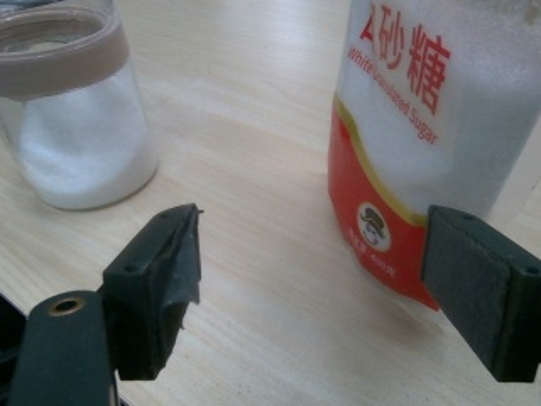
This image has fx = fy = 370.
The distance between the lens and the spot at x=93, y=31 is 20.0 centimeters.
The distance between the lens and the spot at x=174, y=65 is 37.8 centimeters.
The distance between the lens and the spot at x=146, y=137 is 22.9 centimeters.
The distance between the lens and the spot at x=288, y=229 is 20.8 centimeters.
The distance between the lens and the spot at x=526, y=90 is 8.5 centimeters.
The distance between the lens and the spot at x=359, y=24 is 15.0 centimeters.
